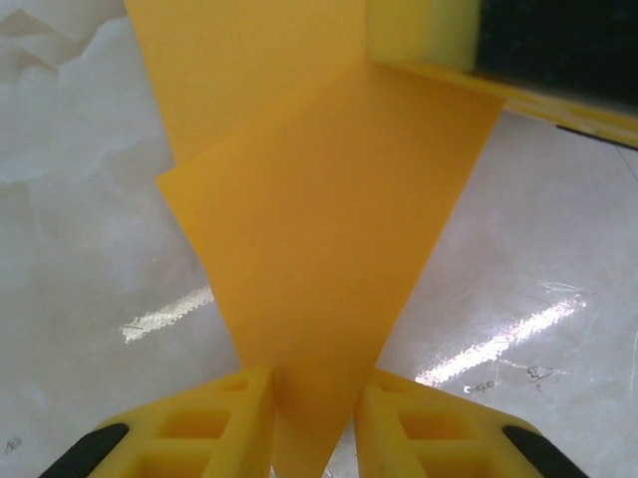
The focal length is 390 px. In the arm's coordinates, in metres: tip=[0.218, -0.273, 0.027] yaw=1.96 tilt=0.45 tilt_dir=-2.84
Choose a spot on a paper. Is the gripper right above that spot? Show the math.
Paper: pixel (313, 214)
Spot straight below the gripper: (315, 382)
Gap right in the picture ~ 0.000 m
Gap up in the picture ~ 0.041 m
Picture right, in the arm's axes = (cos(yaw), sin(yaw)) = (cos(1.96), sin(1.96)) = (-0.379, 0.925)
Picture up, in the arm's axes = (-sin(yaw), cos(yaw)) = (-0.925, -0.379)
Move = gap right * picture right + gap up * picture up = 0.000 * (-0.379, 0.925) + 0.041 * (-0.925, -0.379) = (-0.038, -0.016) m
Target = tip + move = (0.218, -0.273) + (-0.038, -0.016) = (0.180, -0.289) m
Distance to move = sqrt((-0.038)**2 + (-0.016)**2) = 0.041 m
Lined up (within 0.02 m)? 0.041 >= 0.02, so no
